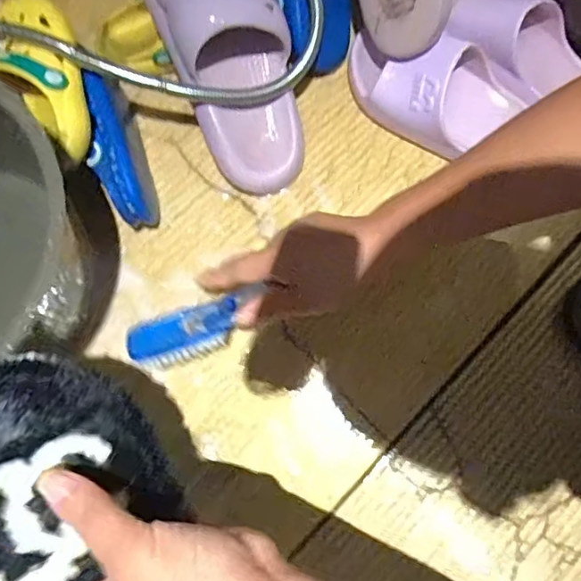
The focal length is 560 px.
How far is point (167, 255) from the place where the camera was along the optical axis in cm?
56.0

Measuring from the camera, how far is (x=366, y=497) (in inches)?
20.12

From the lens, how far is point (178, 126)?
1.915ft

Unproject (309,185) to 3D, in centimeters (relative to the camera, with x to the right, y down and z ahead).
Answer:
(2.0, -10.9, 56.9)

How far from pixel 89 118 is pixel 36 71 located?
2.09 inches

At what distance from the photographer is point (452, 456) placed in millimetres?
515

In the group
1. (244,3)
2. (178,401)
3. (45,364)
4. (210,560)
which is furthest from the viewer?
(178,401)

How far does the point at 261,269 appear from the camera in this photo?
0.44 m

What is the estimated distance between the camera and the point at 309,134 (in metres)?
0.58

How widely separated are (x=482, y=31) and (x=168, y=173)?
355 mm

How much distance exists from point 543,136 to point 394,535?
1.192ft

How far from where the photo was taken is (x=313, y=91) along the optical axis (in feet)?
1.94

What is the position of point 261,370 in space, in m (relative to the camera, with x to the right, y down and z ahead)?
(-0.026, 0.076, 0.540)

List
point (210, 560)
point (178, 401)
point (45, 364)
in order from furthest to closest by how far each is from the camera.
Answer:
1. point (178, 401)
2. point (45, 364)
3. point (210, 560)

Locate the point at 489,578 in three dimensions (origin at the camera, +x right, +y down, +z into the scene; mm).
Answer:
(176, 253, 493)

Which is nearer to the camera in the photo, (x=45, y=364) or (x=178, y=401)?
(x=45, y=364)

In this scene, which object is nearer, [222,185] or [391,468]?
[391,468]

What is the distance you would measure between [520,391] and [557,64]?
0.34 m

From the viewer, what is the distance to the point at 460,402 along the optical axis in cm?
52.4

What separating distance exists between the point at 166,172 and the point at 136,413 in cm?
29.1

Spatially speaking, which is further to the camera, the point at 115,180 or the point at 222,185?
the point at 222,185

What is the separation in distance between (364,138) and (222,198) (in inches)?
6.29

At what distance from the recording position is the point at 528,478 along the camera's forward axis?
0.51 m
